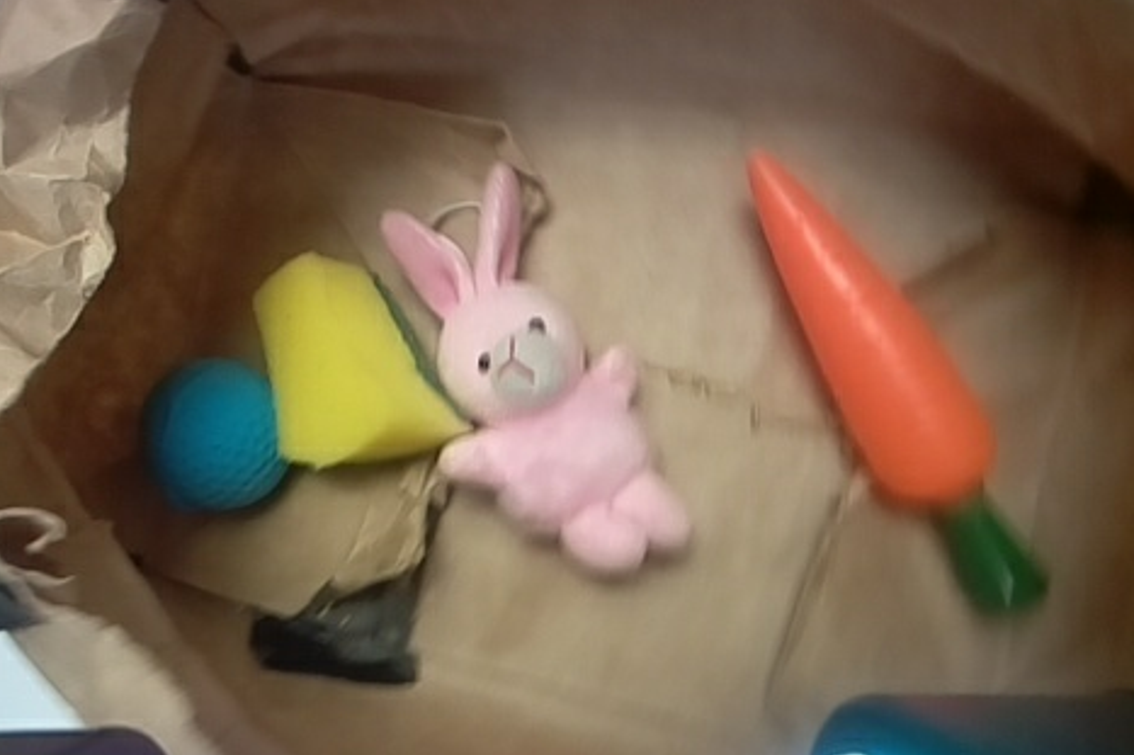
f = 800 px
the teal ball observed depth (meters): 0.207
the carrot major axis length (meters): 0.133
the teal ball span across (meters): 0.034
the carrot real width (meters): 0.030
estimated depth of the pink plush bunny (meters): 0.195
